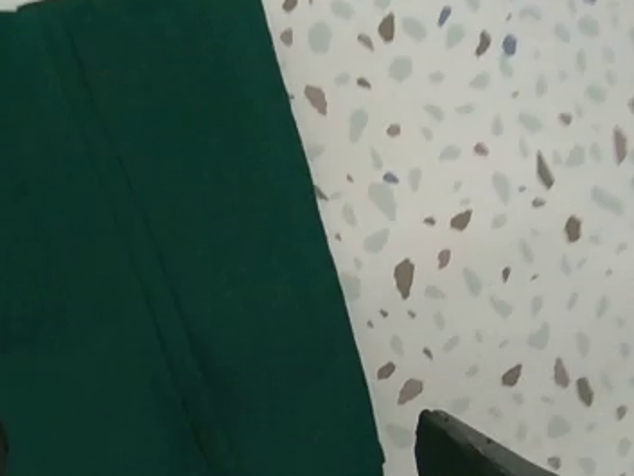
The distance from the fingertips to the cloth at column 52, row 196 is 253 millimeters.
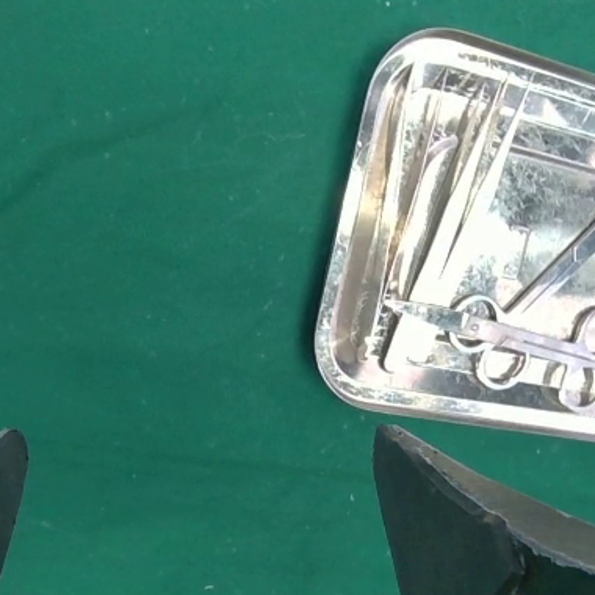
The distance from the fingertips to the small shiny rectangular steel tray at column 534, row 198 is 219 millimeters.
